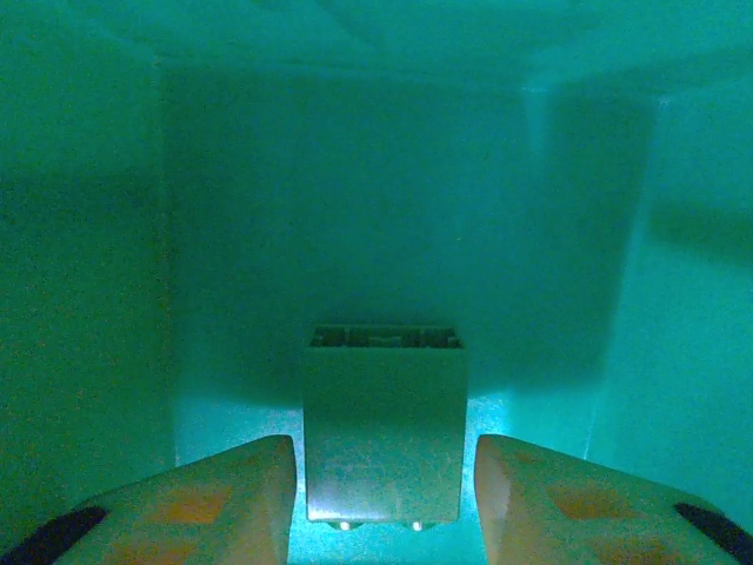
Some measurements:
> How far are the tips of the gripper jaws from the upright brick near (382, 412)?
1.2 cm
